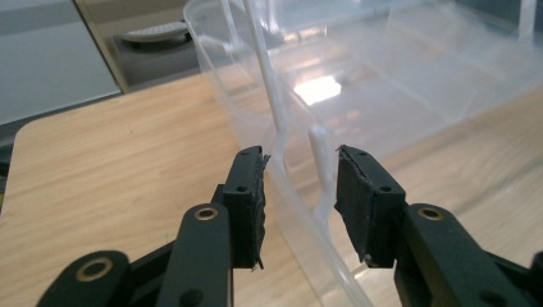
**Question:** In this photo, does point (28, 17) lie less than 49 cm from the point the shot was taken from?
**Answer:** nope

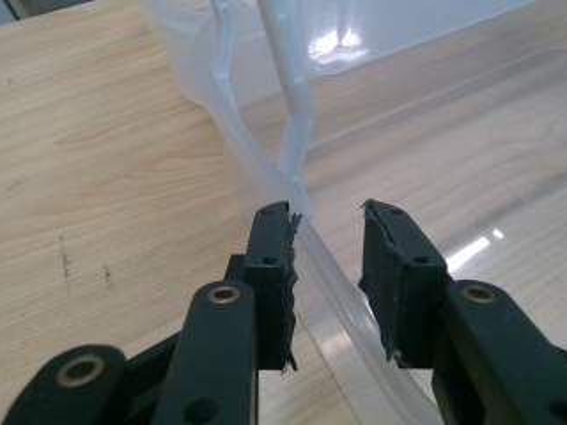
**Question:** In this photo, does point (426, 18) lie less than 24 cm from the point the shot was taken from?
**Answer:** nope

